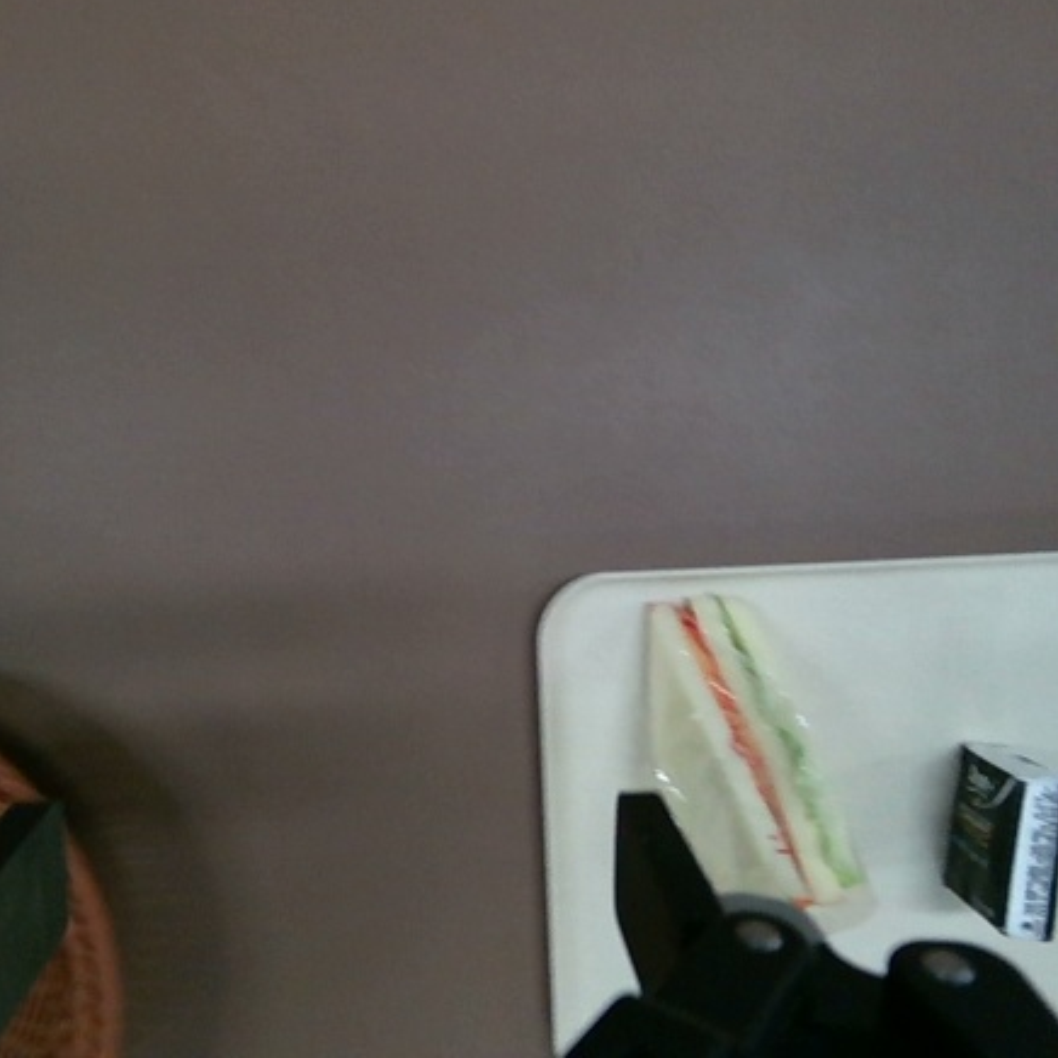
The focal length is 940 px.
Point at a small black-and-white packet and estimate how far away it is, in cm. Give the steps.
Position in the image: (1005, 838)
Edge pixels: (996, 926), (1014, 753)
Span in pixels = sqrt((1014 - 996)^2 + (926 - 753)^2) = 174 px
True span: about 7.6 cm
Distance = focal length * true span / span in pixels = 940 * 7.6 / 174 = 41.1 cm
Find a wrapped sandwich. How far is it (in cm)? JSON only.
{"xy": [753, 743], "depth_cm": 46.1}
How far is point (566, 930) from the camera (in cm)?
46.4
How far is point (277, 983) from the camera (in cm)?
46.7
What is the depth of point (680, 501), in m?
0.46
